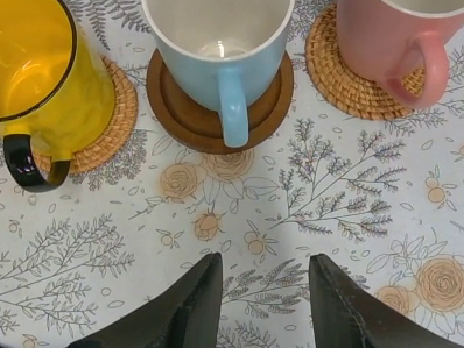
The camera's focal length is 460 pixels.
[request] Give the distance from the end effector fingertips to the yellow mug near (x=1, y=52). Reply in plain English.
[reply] Right now, the yellow mug near (x=1, y=52) is 0.262 m from the gripper tips.
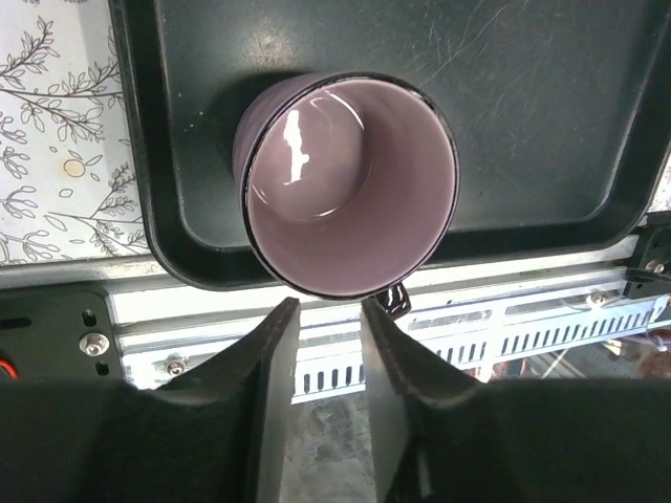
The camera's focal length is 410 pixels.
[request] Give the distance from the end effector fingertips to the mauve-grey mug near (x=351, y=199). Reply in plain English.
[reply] Right now, the mauve-grey mug near (x=351, y=199) is 0.107 m from the gripper tips.
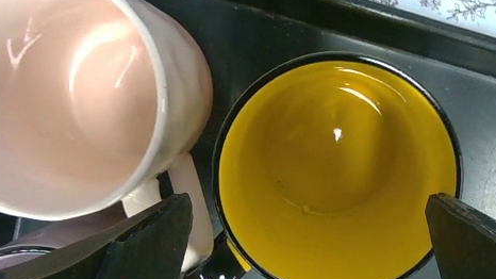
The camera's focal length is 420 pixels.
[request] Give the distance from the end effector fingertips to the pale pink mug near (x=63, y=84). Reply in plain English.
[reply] Right now, the pale pink mug near (x=63, y=84) is 0.146 m from the gripper tips.
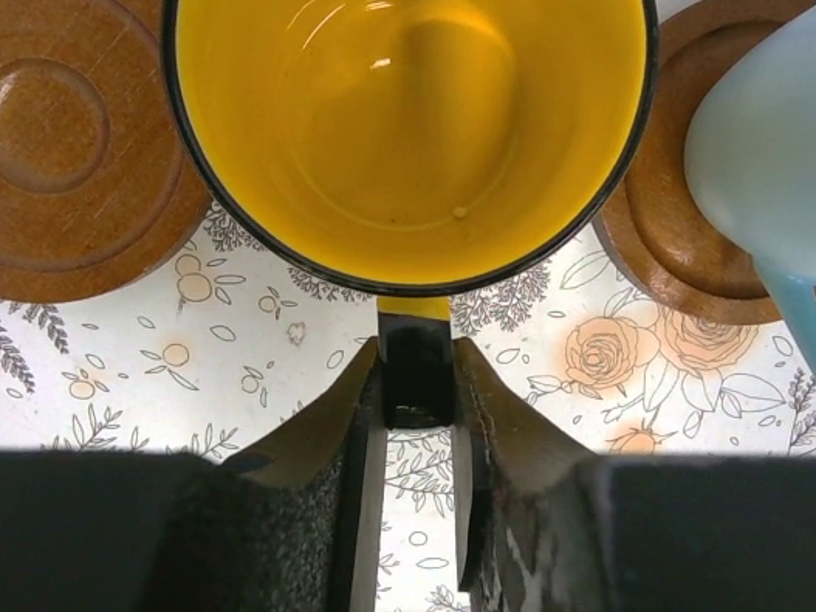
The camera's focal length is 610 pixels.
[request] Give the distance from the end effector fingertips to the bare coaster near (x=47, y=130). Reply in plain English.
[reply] Right now, the bare coaster near (x=47, y=130) is 0.139 m from the gripper tips.
